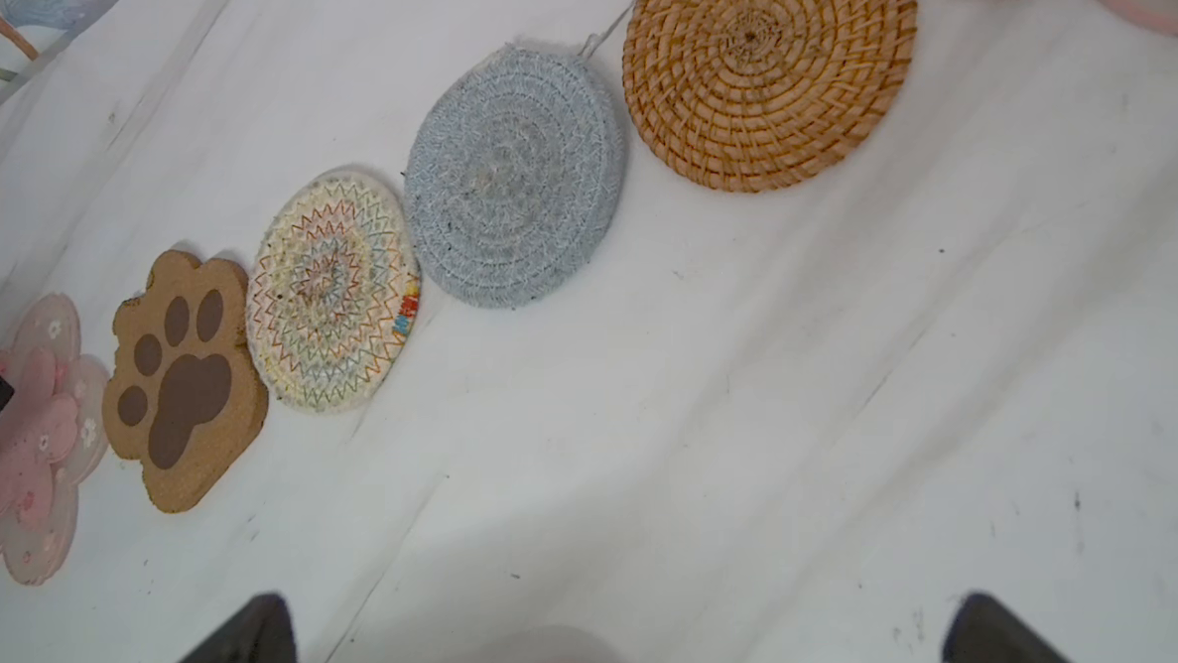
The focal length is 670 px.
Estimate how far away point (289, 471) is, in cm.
31.3
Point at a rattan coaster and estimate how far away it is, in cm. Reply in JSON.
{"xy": [774, 15], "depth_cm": 24.4}
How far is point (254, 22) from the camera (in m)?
0.377
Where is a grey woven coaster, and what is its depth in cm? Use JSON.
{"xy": [516, 164], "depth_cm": 28.0}
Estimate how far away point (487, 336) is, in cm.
27.9
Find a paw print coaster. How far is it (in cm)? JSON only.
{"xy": [186, 399], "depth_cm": 34.3}
